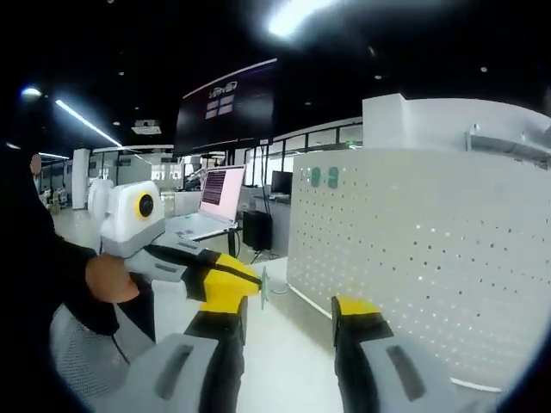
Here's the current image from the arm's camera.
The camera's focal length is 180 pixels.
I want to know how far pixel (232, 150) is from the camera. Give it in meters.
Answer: Roughly 0.656 meters
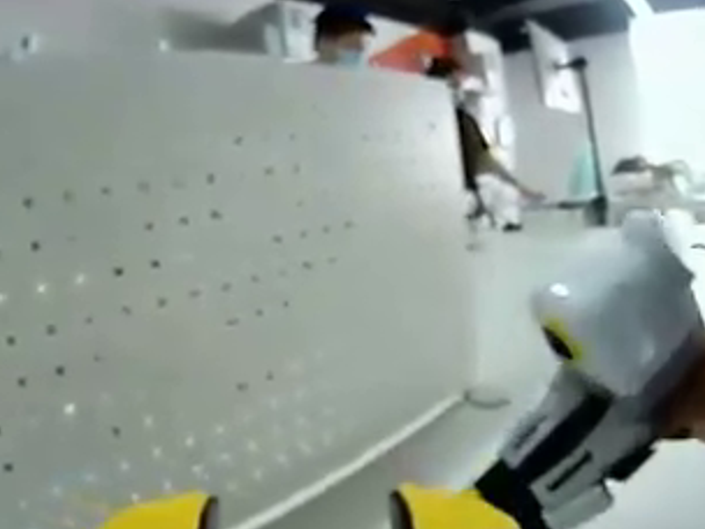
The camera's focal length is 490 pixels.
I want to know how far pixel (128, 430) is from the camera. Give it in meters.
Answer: Roughly 0.286 meters
